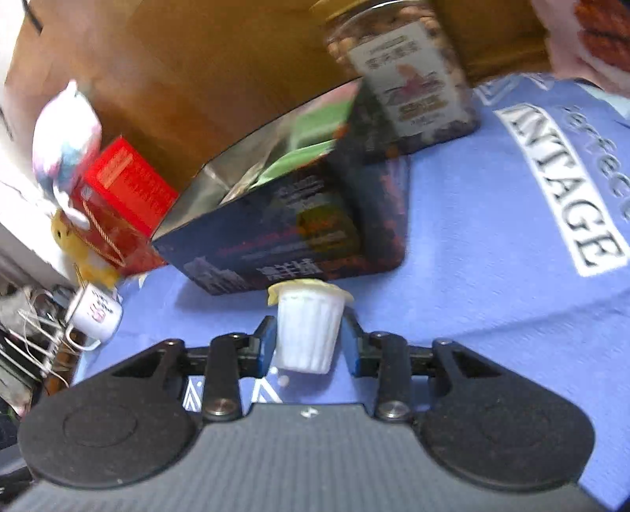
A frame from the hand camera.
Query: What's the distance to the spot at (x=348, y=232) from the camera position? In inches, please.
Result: 6.1 inches
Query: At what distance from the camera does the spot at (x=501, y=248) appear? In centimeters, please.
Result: 13.1 centimeters
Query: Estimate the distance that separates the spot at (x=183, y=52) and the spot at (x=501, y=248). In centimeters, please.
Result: 38.4 centimeters
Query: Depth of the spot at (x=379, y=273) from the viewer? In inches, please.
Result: 6.8 inches
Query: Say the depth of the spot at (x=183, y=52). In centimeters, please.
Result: 27.7 centimeters
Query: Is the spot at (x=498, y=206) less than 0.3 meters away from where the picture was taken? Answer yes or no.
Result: Yes
